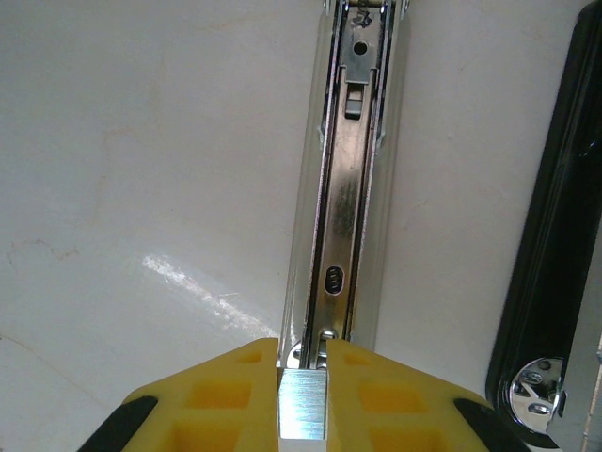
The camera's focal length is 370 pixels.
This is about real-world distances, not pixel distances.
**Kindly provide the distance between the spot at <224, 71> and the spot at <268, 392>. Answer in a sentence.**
My estimate is 12.2 centimetres.

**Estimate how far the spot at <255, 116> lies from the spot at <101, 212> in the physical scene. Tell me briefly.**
7.9 centimetres or so.

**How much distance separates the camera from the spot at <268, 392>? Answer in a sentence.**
Its depth is about 6.5 centimetres.

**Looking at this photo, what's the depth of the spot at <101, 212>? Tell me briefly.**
15.8 centimetres.

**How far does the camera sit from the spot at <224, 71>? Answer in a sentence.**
It's 14.4 centimetres away.

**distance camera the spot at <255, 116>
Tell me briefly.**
14.4 centimetres or so.

